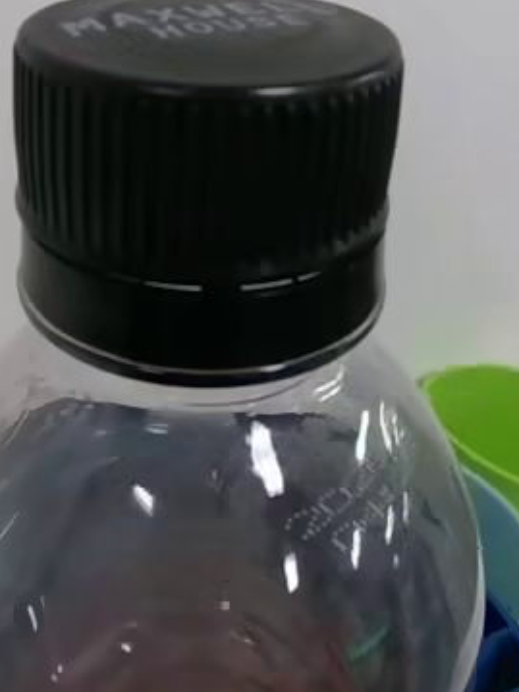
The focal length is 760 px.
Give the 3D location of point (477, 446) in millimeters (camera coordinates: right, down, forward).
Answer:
(166, 76, 600)

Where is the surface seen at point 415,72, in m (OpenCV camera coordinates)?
(0.084, -0.148, 0.410)

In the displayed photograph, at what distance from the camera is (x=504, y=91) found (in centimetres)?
46.4

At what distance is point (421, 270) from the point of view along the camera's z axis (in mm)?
489

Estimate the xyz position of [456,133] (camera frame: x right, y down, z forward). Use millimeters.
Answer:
(116, -126, 452)

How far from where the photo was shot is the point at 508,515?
0.415 meters

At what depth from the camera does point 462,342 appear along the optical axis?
0.557 meters

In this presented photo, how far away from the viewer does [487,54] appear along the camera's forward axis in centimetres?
43.9

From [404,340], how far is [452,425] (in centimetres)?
10.4

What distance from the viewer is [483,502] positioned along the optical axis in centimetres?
43.7

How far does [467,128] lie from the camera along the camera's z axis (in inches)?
17.96

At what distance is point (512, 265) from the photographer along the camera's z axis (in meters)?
0.552

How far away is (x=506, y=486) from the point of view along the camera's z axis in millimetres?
445

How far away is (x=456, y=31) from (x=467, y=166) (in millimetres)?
87
